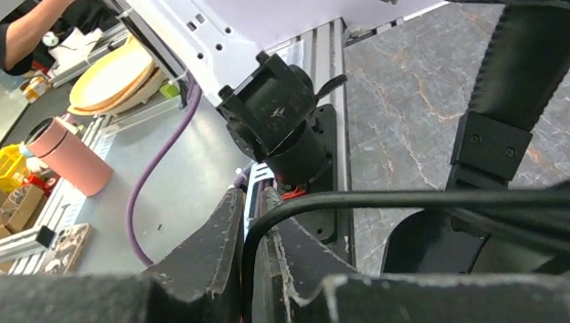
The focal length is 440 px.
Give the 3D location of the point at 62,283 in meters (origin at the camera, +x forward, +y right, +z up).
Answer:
(0.033, -0.017, -0.009)

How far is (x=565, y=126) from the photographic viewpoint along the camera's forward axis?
39.2 centimetres

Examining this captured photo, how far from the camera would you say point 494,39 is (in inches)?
7.68

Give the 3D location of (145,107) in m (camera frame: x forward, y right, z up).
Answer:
(0.853, -0.276, 0.107)

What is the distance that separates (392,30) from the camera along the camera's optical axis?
2.016 ft

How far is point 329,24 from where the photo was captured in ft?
2.324

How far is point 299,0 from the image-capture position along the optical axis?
0.694 meters

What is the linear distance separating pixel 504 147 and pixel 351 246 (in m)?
0.235

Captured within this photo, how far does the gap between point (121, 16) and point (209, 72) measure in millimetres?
390

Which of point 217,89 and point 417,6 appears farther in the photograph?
point 417,6

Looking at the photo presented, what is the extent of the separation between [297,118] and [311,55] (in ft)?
0.945

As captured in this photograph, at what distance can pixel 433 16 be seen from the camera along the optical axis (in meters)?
0.587

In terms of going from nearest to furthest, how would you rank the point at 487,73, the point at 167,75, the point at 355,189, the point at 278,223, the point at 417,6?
the point at 278,223 < the point at 487,73 < the point at 355,189 < the point at 417,6 < the point at 167,75

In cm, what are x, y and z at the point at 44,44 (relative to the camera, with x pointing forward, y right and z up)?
(122.0, -69.4, 33.8)

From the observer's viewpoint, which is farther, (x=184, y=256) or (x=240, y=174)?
(x=240, y=174)

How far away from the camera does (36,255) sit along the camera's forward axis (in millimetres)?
680

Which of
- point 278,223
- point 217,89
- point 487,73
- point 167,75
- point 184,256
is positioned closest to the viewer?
point 184,256

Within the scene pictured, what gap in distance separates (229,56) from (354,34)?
0.358m

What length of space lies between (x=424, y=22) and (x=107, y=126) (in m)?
0.638

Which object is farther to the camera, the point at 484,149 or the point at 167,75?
the point at 167,75

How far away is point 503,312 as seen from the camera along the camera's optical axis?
0.109 ft

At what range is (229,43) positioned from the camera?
0.386 metres

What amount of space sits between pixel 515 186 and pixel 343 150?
179mm
